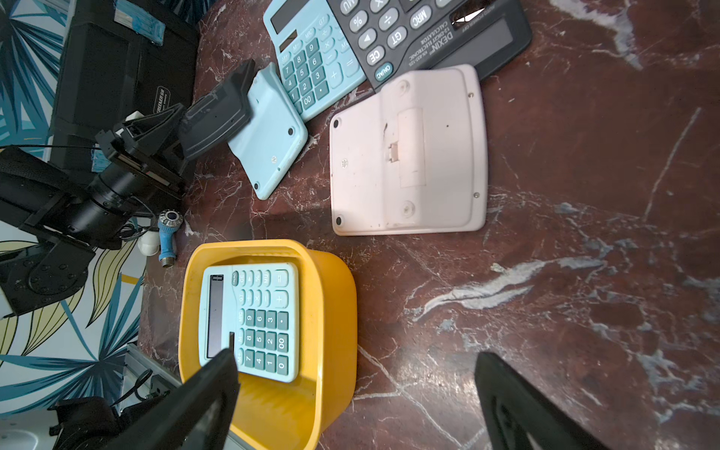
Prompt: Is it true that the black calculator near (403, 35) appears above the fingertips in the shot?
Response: Yes.

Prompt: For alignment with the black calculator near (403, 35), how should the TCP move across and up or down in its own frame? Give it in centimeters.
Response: Right: 3.9 cm / up: 12.3 cm.

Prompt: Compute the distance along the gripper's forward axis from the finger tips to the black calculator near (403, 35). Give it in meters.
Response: Approximately 0.189 m.

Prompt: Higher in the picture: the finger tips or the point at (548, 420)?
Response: The finger tips.

